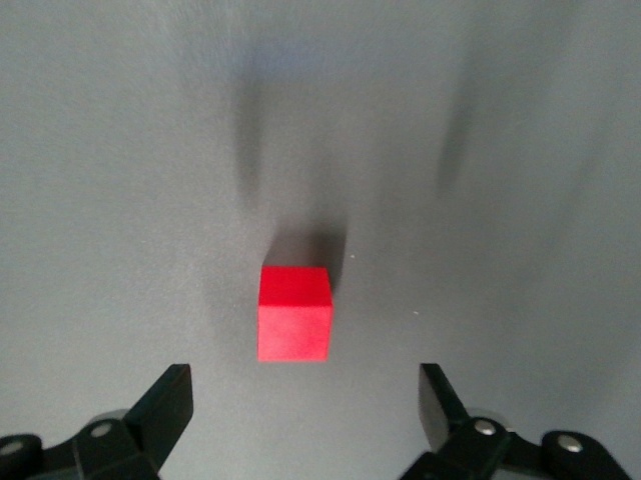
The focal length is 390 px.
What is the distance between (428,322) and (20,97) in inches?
8.73

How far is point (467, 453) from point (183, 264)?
0.15m

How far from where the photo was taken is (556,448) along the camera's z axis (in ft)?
0.31

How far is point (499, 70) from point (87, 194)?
7.40 inches

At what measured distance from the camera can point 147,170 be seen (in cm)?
17.0

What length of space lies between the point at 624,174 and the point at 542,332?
0.335 feet

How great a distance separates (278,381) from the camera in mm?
239

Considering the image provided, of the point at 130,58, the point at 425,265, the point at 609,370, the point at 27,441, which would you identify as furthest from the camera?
the point at 609,370

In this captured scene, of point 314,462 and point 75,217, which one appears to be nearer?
point 75,217

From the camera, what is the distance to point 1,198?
6.72 inches

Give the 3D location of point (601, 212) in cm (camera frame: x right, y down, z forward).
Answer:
(14.5, -1.5, 19.9)

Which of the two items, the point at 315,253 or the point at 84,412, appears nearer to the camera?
the point at 315,253

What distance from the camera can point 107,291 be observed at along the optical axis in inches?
7.81

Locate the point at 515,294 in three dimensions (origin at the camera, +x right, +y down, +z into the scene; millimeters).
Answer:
(110, 30, 221)

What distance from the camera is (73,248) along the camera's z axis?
18.5 cm

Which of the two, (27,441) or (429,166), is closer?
(27,441)

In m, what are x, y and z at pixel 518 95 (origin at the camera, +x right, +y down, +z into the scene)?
(0.085, -0.064, 0.168)

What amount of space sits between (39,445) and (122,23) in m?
0.14

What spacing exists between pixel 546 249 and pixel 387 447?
0.18m

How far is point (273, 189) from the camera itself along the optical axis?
0.590ft

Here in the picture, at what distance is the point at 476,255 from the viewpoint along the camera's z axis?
206mm

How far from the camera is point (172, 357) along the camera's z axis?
223mm

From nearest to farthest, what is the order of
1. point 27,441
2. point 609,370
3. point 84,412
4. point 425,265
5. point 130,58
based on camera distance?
point 27,441 < point 130,58 < point 425,265 < point 84,412 < point 609,370
